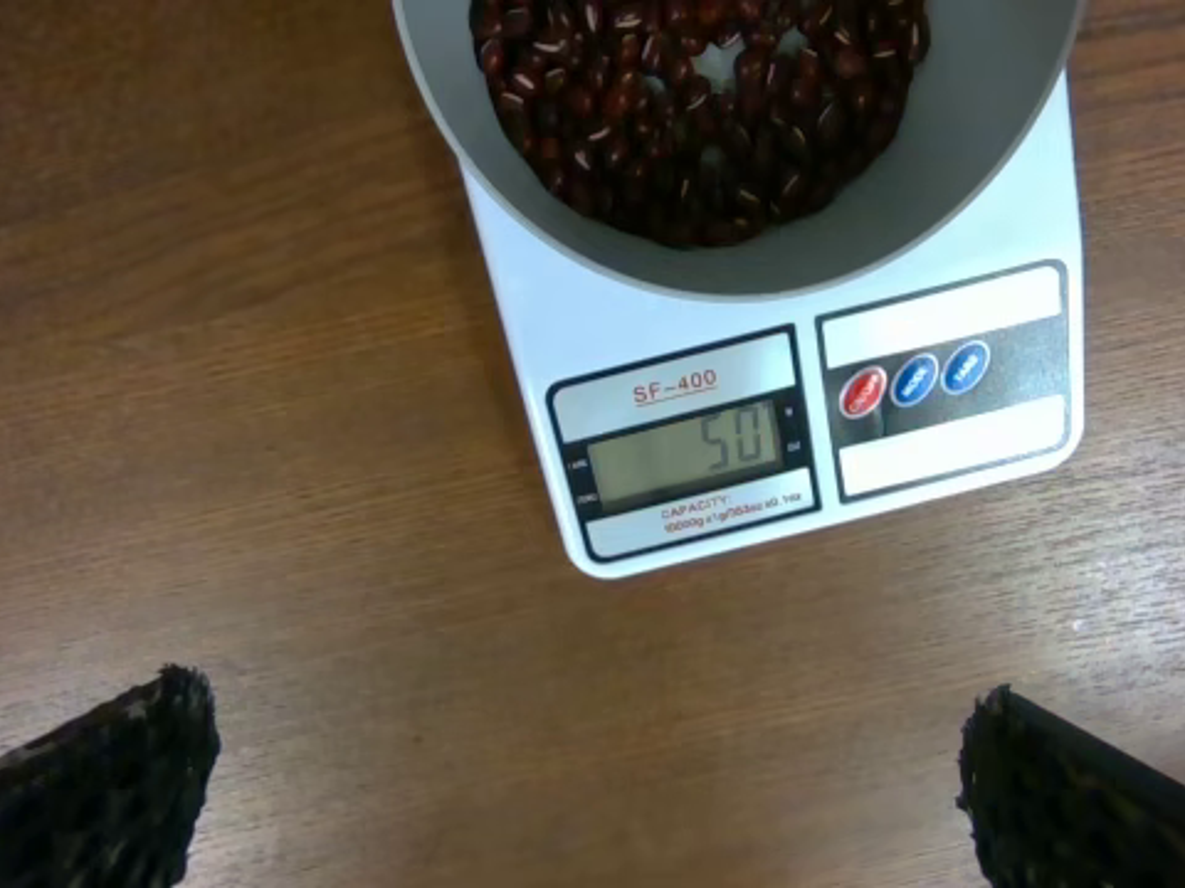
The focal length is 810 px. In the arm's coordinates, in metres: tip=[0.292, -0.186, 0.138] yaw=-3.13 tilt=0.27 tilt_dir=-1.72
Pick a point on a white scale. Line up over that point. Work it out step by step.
White scale: pixel (754, 420)
Where the gripper would land: (580, 477)
Gap right in the picture ≈ 0.047 m
Gap up in the picture ≈ 0.016 m
Picture right, in the arm's axes = (cos(yaw), sin(yaw)) = (cos(-3.13), sin(-3.13)) = (-1.000, -0.012)
Picture up, in the arm's axes = (-sin(yaw), cos(yaw)) = (0.012, -1.000)
Move = gap right × picture right + gap up × picture up = 0.047 × (-1.000, -0.012) + 0.016 × (0.012, -1.000) = (-0.047, -0.017) m
New position = tip + move = (0.292, -0.186) + (-0.047, -0.017) = (0.245, -0.203) m
Distance to move = √((-0.047)² + (-0.017)²) = 0.050 m
Lined up before moving (within 0.02 m)? 0.050 ≥ 0.02, so no
